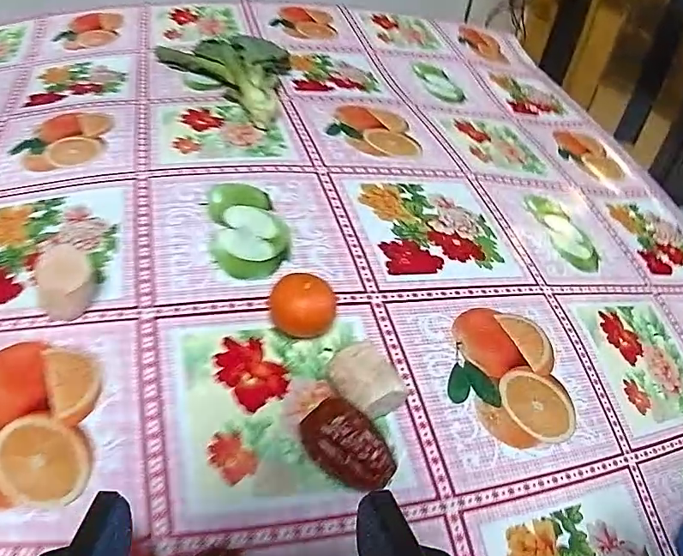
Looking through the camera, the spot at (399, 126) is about 0.45m away.
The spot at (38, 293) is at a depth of 0.23m.
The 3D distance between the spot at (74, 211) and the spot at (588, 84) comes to 1.44m.
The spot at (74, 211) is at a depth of 0.30m.
